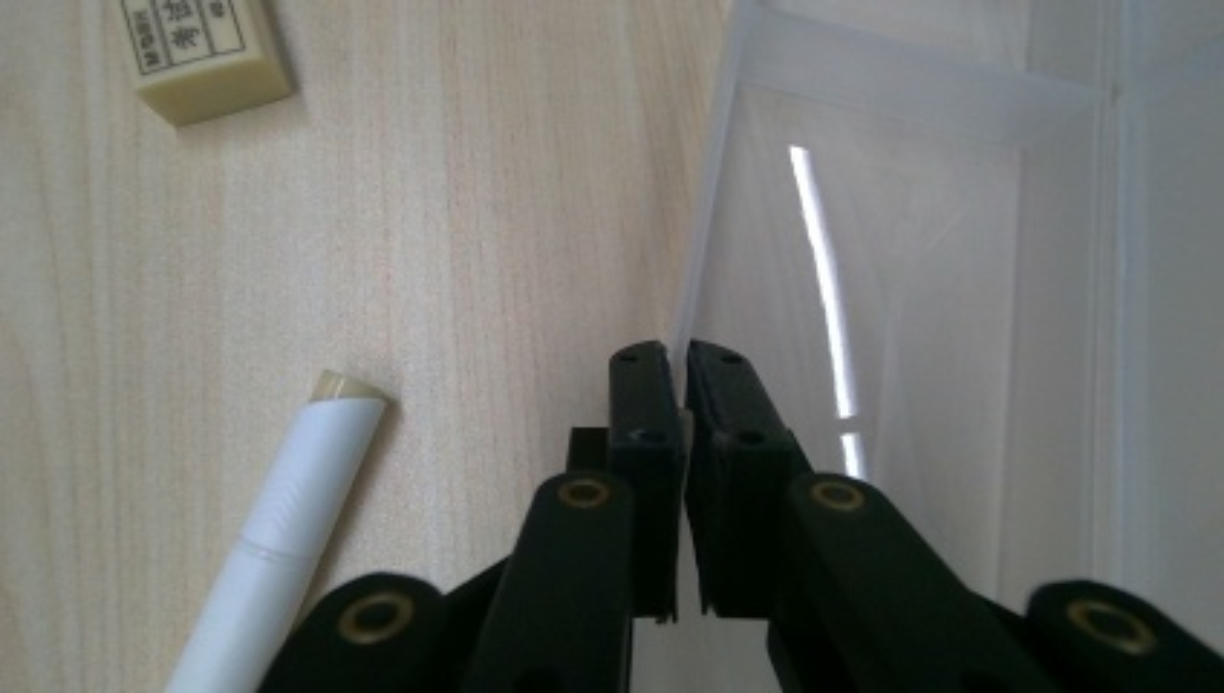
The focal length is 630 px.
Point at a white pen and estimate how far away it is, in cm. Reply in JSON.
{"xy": [252, 604], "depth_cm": 9.4}
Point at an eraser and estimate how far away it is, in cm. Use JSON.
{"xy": [200, 47], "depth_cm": 10.9}
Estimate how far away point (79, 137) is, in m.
0.116
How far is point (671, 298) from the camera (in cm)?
12.0
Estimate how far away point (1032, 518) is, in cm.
11.5
